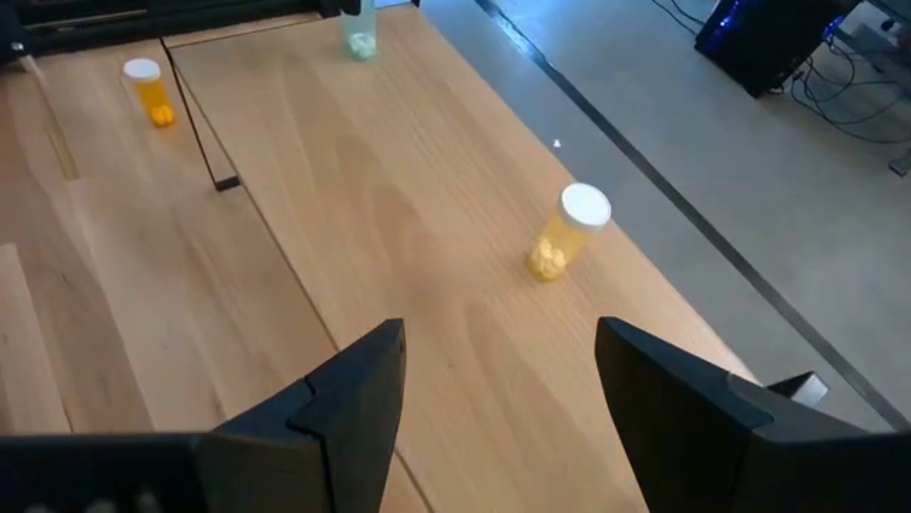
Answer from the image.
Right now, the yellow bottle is 5.5 in from the gripper tips.
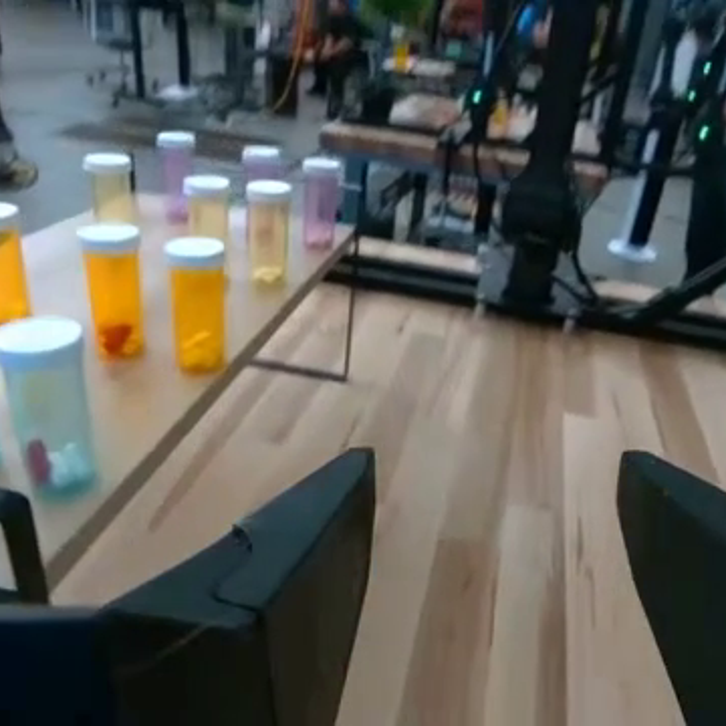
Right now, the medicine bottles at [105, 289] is 10.0 in from the gripper tips.
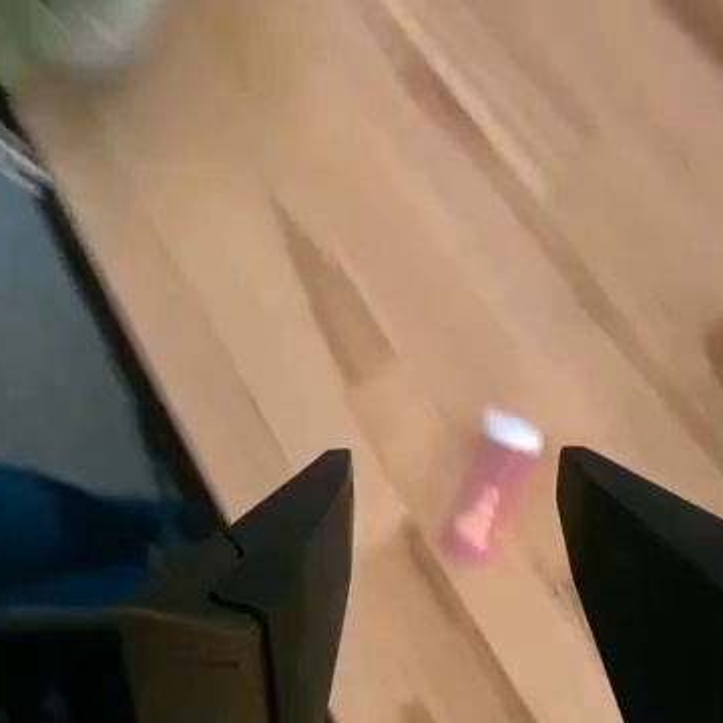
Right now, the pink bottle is 7.5 in from the gripper tips.
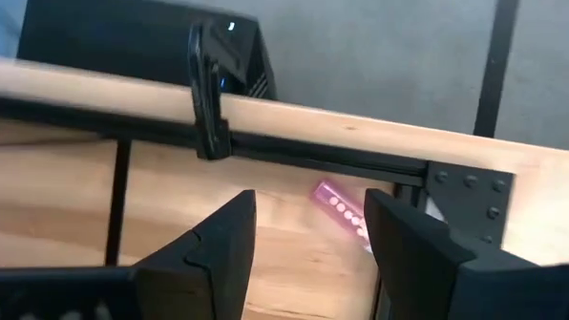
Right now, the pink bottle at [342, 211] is 5.7 in from the gripper tips.
